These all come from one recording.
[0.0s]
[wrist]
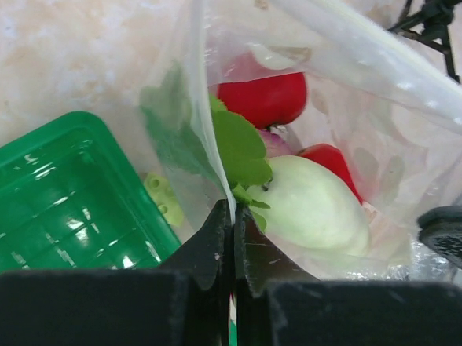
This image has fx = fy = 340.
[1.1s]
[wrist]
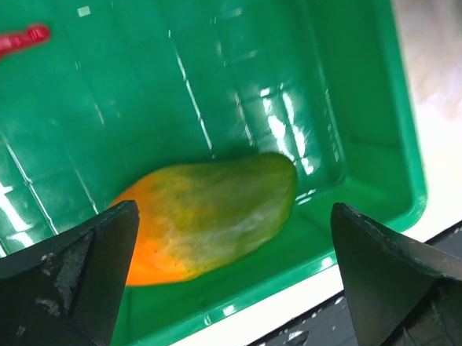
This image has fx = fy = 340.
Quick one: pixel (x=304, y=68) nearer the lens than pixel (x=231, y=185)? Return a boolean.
False
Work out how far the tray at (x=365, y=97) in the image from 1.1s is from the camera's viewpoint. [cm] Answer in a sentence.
Along the camera's viewing axis, the tray at (x=365, y=97) in the image from 1.1s is 20 centimeters out.
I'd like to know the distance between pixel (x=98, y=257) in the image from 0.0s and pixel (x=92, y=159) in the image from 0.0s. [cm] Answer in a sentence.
The distance from pixel (x=98, y=257) in the image from 0.0s to pixel (x=92, y=159) in the image from 0.0s is 8 centimeters.
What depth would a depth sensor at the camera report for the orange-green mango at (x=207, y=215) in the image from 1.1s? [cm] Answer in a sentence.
The depth of the orange-green mango at (x=207, y=215) in the image from 1.1s is 18 centimeters.
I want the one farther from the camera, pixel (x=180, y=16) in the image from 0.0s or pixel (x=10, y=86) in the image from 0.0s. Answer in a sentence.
Comparing pixel (x=10, y=86) in the image from 0.0s and pixel (x=180, y=16) in the image from 0.0s, the more distant object is pixel (x=180, y=16) in the image from 0.0s.
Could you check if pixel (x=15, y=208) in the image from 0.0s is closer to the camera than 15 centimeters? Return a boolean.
False
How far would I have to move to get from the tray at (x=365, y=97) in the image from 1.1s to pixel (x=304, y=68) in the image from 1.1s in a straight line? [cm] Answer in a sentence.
From the tray at (x=365, y=97) in the image from 1.1s to pixel (x=304, y=68) in the image from 1.1s it is 5 centimeters.
